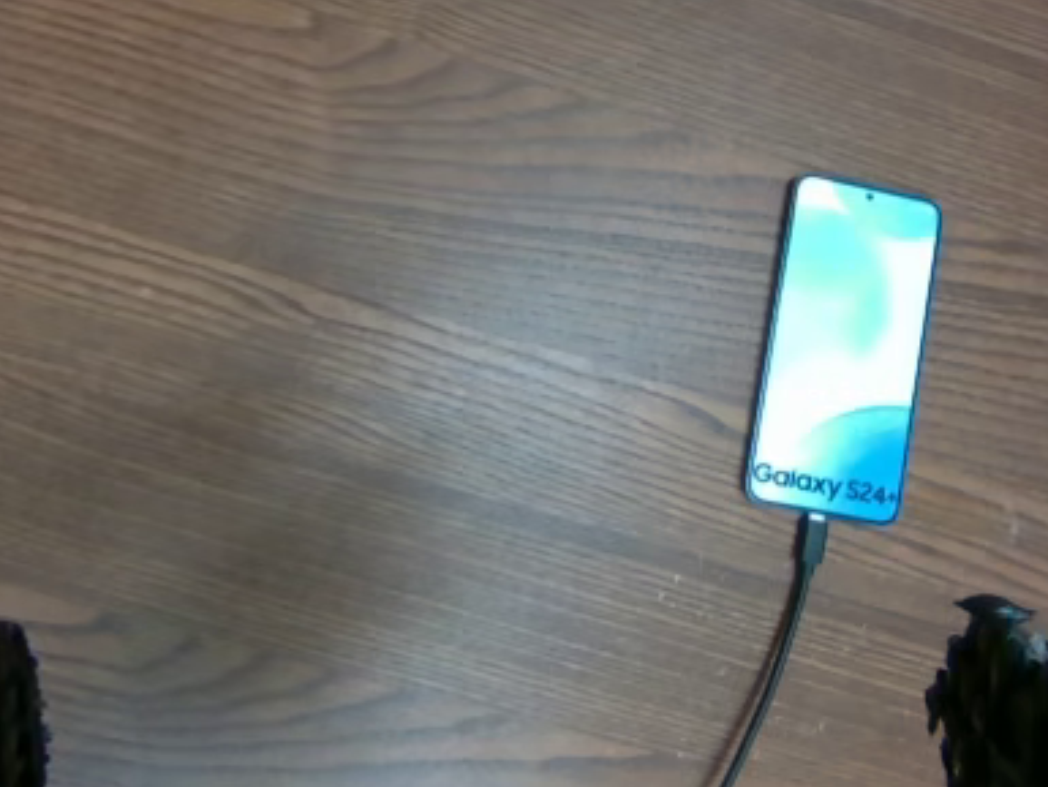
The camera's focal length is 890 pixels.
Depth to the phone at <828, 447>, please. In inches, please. 16.2 in
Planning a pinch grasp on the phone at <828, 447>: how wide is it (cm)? 7.6 cm
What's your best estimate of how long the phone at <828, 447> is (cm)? 15.6 cm
